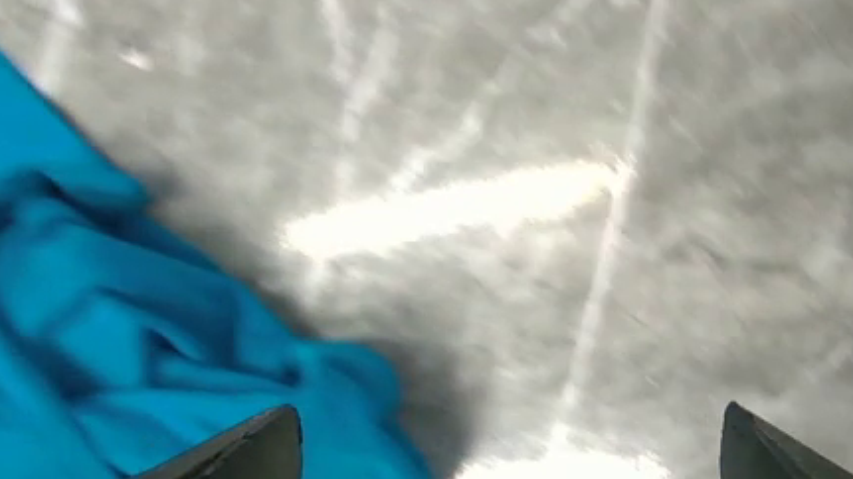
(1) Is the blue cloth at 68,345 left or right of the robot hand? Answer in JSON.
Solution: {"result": "left"}
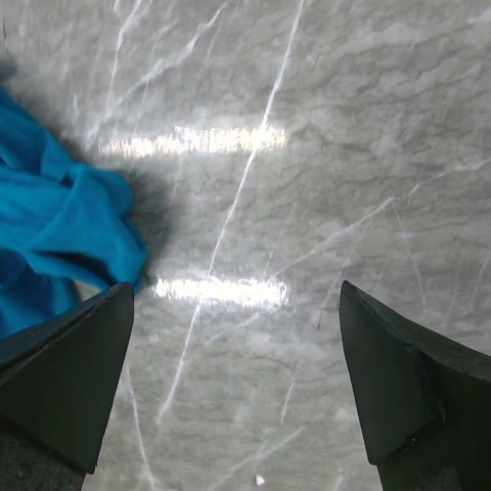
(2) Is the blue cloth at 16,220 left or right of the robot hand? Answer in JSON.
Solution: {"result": "left"}
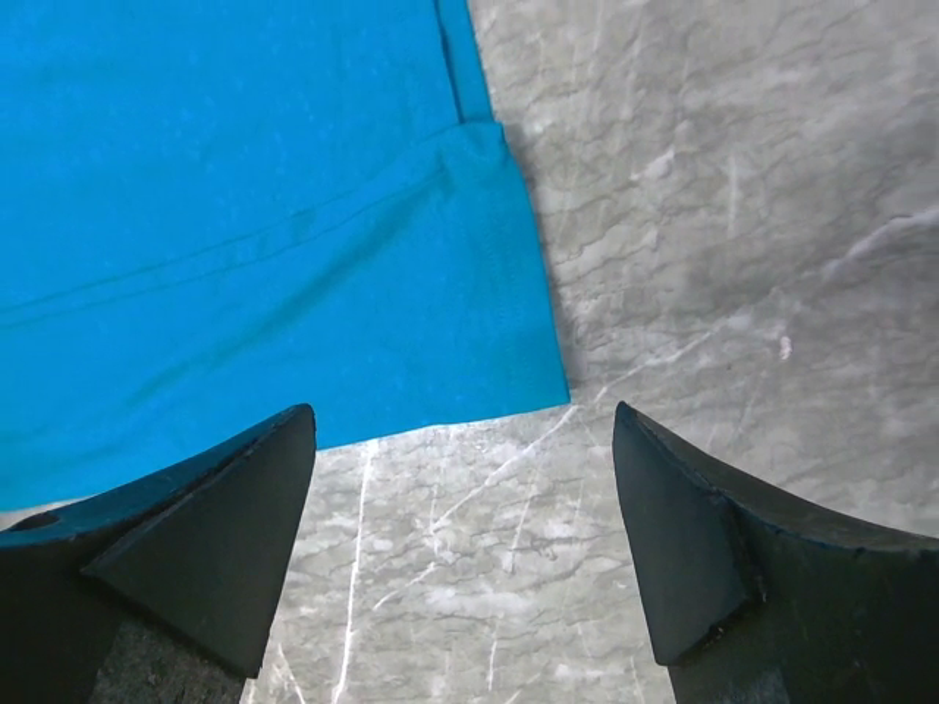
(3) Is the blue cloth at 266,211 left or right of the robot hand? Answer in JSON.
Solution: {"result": "left"}
